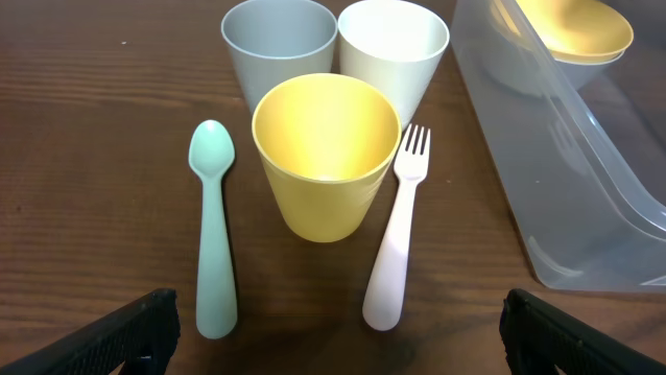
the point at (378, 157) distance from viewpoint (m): 0.195
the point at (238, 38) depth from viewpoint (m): 0.234
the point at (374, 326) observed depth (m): 0.192
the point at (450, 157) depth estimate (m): 0.273
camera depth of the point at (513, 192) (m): 0.240
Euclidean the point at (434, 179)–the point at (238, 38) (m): 0.175
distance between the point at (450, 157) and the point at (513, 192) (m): 0.055
